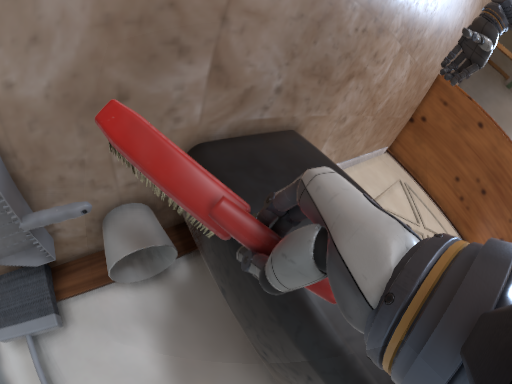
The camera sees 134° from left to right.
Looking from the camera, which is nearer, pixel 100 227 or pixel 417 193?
pixel 100 227

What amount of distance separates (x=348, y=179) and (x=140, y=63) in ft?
1.385

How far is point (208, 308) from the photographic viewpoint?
43.7 cm

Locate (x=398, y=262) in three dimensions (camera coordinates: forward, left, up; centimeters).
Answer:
(6.2, -4.9, -2.4)

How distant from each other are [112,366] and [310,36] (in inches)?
29.53

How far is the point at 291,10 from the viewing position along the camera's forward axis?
0.845ft

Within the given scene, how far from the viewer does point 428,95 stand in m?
1.022

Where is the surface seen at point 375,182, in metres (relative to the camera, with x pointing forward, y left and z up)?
(1.017, -0.620, 0.049)

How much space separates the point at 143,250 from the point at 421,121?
64.87 inches

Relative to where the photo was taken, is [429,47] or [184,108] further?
[429,47]

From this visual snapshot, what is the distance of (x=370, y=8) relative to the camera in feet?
1.026

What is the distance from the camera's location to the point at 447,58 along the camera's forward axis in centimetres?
26.8

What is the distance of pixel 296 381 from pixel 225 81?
0.478 metres

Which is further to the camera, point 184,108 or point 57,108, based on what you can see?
point 184,108

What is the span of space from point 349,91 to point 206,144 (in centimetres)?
43.1

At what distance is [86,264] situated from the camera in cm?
38.4

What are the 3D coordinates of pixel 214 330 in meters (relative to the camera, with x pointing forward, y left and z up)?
(0.406, 0.091, -0.303)

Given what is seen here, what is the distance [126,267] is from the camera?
1.302 ft

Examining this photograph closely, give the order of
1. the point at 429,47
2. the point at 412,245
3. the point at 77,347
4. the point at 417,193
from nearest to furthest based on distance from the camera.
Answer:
the point at 412,245
the point at 77,347
the point at 429,47
the point at 417,193

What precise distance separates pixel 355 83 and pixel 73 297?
0.898 metres

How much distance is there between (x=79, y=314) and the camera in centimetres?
31.5

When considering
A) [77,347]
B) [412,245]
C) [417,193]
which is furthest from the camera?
[417,193]

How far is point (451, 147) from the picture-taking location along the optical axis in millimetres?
997
